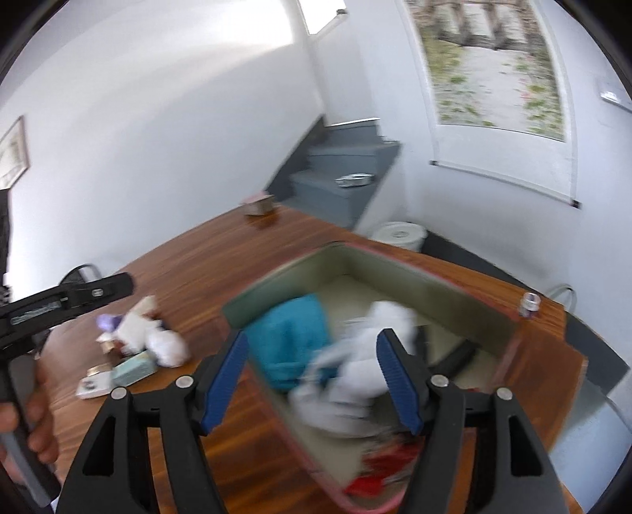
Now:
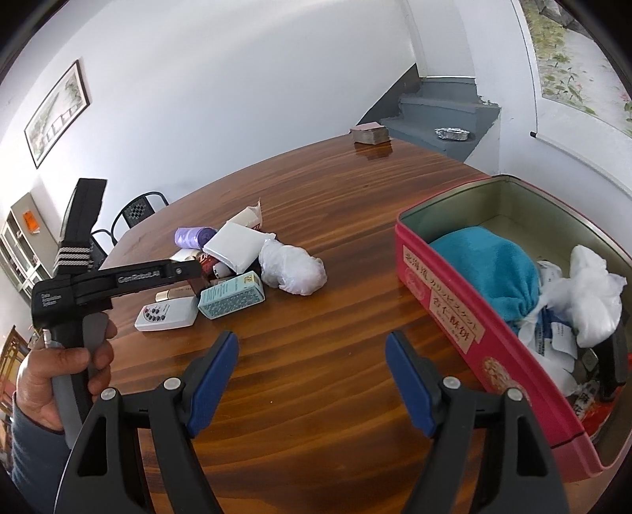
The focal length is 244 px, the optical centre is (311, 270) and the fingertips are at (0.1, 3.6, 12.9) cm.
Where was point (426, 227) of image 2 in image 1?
[250, 309]
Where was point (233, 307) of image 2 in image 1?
[136, 377]
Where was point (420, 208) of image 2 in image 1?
[240, 298]
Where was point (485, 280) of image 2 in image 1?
[270, 350]
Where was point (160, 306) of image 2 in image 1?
[91, 379]
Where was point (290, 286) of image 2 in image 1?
[163, 362]
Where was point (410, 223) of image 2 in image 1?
[230, 312]
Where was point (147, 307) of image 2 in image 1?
[83, 380]
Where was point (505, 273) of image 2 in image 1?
[286, 343]
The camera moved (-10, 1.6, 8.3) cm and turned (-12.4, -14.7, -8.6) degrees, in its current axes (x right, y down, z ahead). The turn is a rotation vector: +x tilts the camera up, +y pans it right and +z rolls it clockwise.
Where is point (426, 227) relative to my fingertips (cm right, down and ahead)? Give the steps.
Match in image 1: (250, 309)
Lens distortion: too large to triangulate
Depth ≈ 20.1 cm
Right of the camera ≈ 10.4 cm
Down from the camera ≈ -3.8 cm
Offset = (right, down, depth) - fingertips = (10.4, -3.8, 20.1) - (0.1, 3.6, 12.9) = (10.3, -7.4, 7.2) cm
If I closed now, would that point be between the fingertips? no
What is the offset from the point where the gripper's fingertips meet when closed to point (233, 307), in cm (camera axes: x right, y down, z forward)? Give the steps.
Match in image 1: (136, 377)
Lens distortion: too large to triangulate
Depth ≈ 23.2 cm
Right of the camera ≈ -7.7 cm
Down from the camera ≈ 3.7 cm
Offset = (right, down, depth) - fingertips = (-7.7, 3.7, 23.2) - (0.1, 3.6, 12.9) = (-7.8, 0.1, 10.3) cm
If I closed now, would that point be between the fingertips? no
